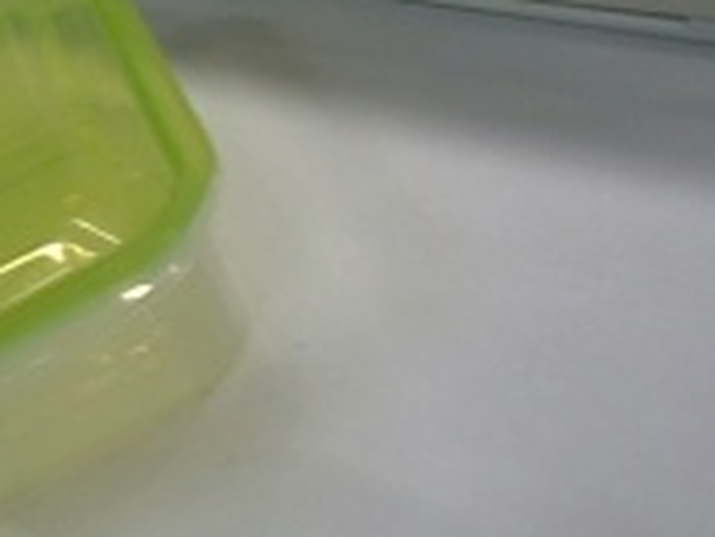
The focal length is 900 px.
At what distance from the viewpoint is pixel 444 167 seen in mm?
211

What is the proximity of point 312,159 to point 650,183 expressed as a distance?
0.269 ft

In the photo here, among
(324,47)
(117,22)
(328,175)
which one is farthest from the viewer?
(324,47)

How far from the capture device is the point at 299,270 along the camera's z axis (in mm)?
204

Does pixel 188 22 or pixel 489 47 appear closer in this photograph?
pixel 489 47

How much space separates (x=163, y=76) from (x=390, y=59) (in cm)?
8.7

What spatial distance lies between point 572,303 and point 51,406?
11.6cm

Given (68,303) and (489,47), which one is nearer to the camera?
(68,303)

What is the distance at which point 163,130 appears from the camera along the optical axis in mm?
164

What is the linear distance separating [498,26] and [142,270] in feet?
0.442

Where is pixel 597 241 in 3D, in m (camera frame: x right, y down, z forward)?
(0.048, -0.005, 0.184)

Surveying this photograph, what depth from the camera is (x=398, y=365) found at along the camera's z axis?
178mm

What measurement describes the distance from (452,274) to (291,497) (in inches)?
2.27

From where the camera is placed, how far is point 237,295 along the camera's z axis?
0.204 m

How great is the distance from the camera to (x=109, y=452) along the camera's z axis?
7.29 inches

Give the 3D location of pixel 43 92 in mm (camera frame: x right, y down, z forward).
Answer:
(-87, -48, 246)

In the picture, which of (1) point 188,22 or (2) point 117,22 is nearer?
(2) point 117,22

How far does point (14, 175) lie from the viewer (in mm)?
247

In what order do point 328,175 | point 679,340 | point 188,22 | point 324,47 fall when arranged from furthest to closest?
point 188,22 > point 324,47 > point 328,175 > point 679,340

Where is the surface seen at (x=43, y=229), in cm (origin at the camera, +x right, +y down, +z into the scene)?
(-8.3, -1.0, 23.3)

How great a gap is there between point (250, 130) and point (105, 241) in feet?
0.163

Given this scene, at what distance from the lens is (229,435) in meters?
0.179

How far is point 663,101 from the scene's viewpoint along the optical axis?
20.5cm
